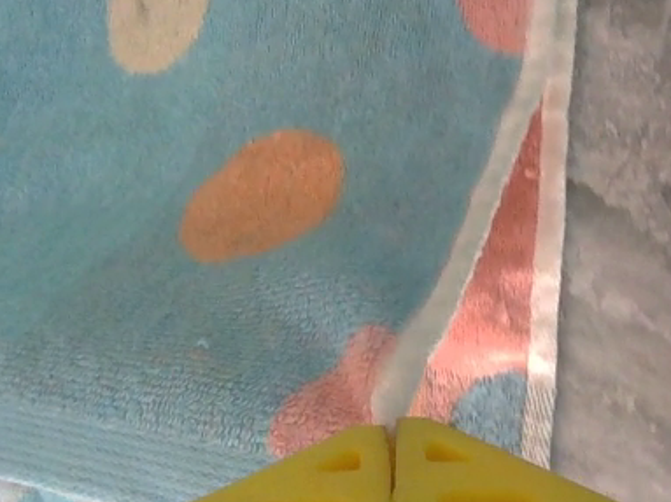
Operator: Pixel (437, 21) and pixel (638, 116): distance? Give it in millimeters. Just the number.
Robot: 55
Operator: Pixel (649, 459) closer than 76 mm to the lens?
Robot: No.
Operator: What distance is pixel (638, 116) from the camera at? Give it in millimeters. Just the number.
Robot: 150
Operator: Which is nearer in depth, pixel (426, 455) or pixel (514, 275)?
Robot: pixel (426, 455)
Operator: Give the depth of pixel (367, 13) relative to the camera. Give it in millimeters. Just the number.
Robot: 178
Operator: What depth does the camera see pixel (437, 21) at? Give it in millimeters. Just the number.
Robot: 168
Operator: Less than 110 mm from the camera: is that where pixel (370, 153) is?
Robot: No.
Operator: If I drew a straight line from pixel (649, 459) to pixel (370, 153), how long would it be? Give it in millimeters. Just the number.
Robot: 97
